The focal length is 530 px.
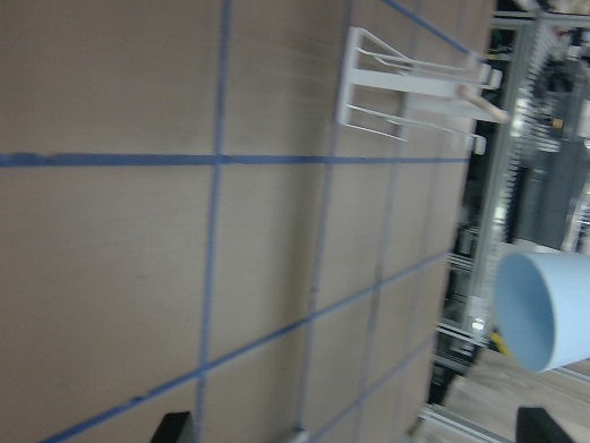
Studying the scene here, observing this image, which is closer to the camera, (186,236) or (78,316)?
(78,316)

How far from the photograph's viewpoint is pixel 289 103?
632mm

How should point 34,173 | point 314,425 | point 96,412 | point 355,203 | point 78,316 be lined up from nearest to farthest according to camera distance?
point 34,173 → point 78,316 → point 96,412 → point 355,203 → point 314,425

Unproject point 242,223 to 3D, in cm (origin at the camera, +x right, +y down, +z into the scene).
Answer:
(-6.0, 0.3, 61.0)

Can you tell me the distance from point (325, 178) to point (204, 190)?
0.805 ft

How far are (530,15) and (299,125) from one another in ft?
4.727

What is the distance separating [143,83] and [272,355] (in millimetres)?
433

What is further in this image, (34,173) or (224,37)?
(224,37)

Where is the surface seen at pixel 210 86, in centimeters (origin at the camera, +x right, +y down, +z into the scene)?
(-8.2, -13.1, 51.6)

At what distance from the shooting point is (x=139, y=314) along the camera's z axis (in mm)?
510

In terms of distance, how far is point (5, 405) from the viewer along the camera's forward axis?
1.353ft

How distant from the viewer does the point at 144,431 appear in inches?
21.73

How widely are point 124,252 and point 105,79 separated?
149 millimetres

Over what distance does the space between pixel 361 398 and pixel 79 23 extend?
90.3 cm

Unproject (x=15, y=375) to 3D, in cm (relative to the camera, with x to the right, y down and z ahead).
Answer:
(-21.9, 12.1, 41.4)

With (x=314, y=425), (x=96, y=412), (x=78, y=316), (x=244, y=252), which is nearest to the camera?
(x=78, y=316)

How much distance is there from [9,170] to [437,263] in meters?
1.093

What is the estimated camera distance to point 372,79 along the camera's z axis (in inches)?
27.67

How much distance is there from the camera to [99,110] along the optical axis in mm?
421

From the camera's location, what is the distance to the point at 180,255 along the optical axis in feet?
1.763

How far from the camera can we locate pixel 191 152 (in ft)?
1.692

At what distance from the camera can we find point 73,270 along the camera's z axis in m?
0.436

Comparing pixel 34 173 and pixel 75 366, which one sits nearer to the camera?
pixel 34 173
